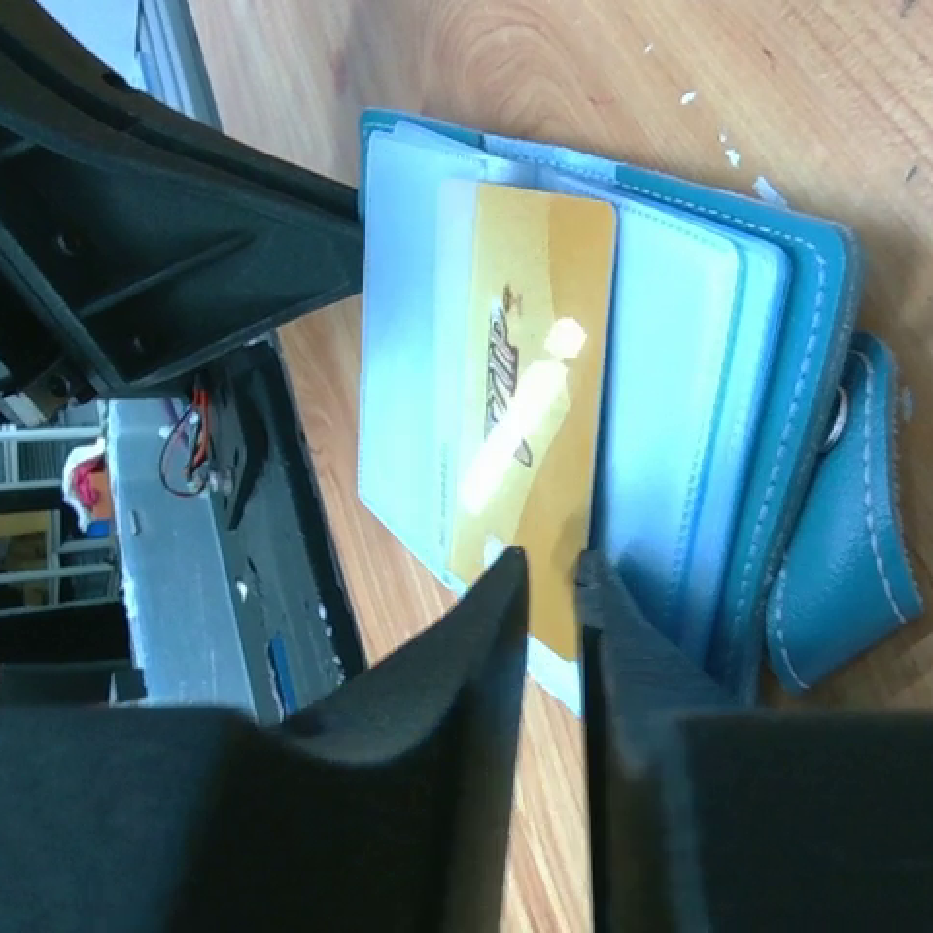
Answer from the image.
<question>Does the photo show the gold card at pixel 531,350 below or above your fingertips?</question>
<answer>above</answer>
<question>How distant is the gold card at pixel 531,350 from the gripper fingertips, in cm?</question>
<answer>4.0 cm</answer>
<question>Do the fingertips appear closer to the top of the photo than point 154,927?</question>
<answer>yes</answer>
